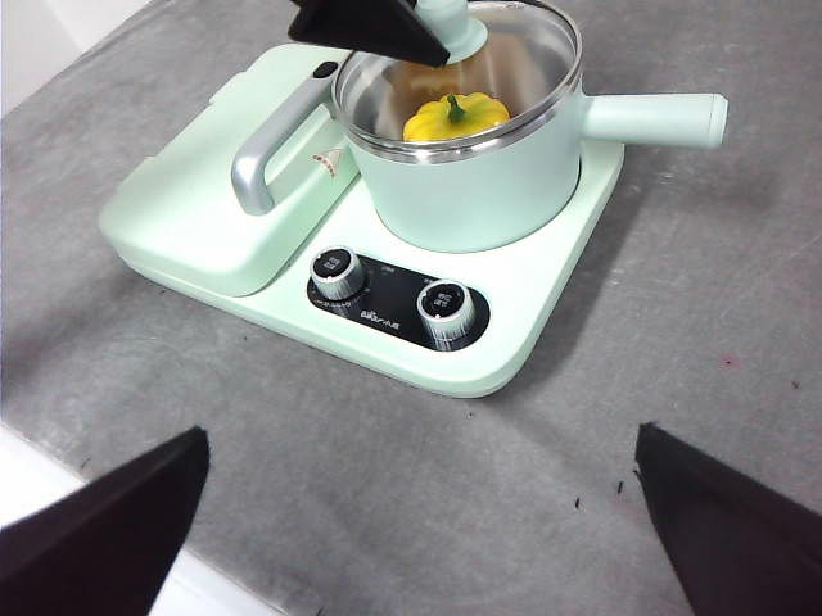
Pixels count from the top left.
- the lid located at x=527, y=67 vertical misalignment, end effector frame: up: 0.08 meters
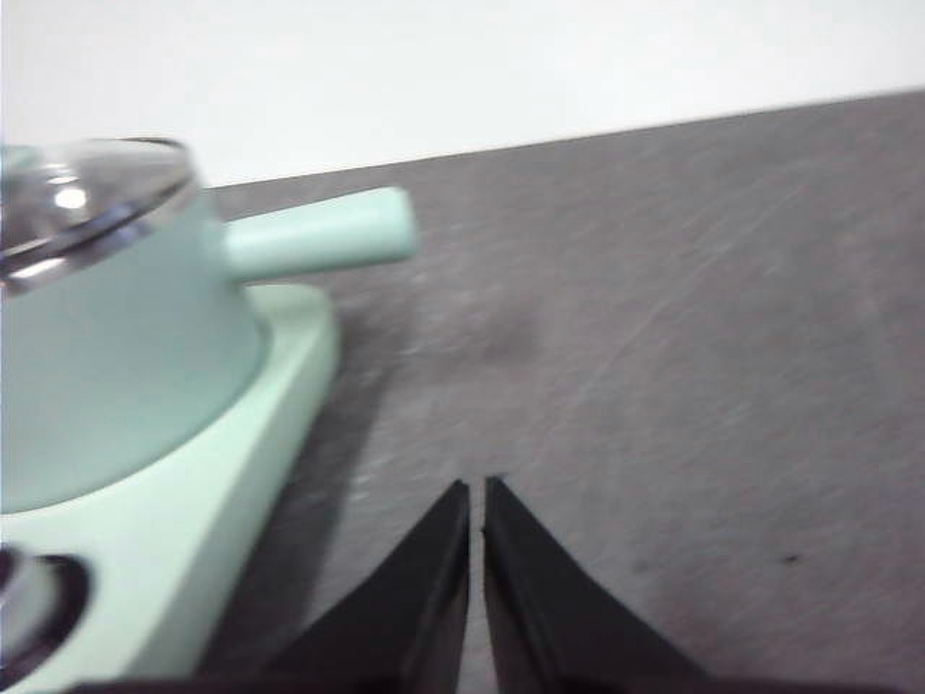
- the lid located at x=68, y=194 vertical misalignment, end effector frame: up: 0.03 meters
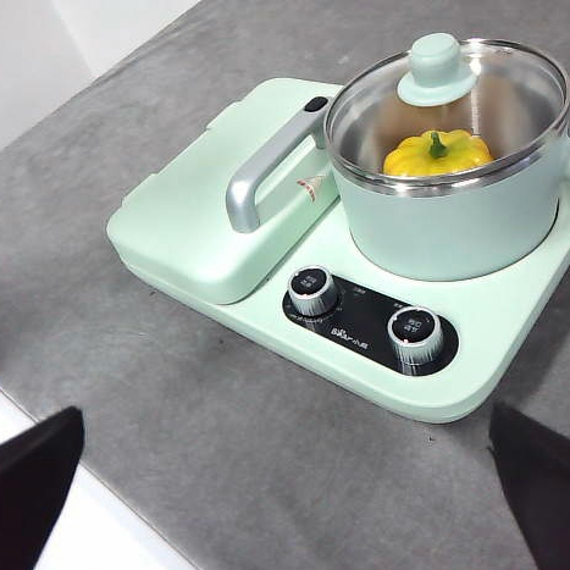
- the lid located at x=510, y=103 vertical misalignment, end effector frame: up: 0.06 meters
